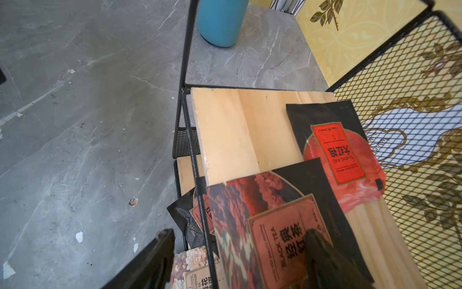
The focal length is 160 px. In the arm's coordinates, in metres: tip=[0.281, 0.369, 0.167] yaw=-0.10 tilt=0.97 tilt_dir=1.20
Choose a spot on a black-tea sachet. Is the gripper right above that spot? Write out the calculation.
Black-tea sachet: at (275, 225)
Spot straight below the gripper: (236, 238)
Offset right in the picture ≈ 0.019 m
Offset up in the picture ≈ 0.006 m
Picture right, in the arm's axes = (cos(yaw), sin(yaw)) = (cos(-0.10), sin(-0.10)) = (0.995, -0.100)
Picture up, in the arm's axes = (-sin(yaw), cos(yaw)) = (0.100, 0.995)
Move = offset right × picture right + offset up × picture up = 0.019 × (0.995, -0.100) + 0.006 × (0.100, 0.995) = (0.020, 0.004) m
Target = tip + move = (0.281, 0.369) + (0.020, 0.004) = (0.301, 0.373) m
Distance to move = √(0.020² + 0.004²) = 0.02040 m
Lined up (within 0.02 m)? 0.02040 ≥ 0.02, so no
